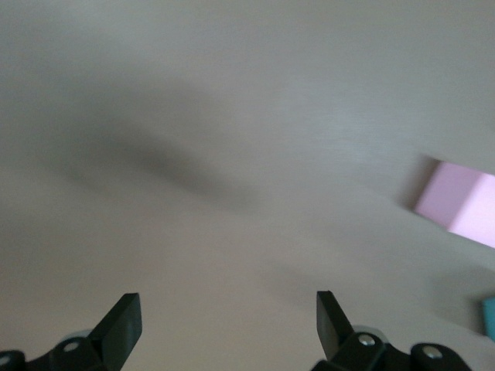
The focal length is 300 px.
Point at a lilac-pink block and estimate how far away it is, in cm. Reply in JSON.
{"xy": [458, 197], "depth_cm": 28.8}
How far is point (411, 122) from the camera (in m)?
0.310
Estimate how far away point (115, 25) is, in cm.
27.9
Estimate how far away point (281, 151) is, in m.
0.314
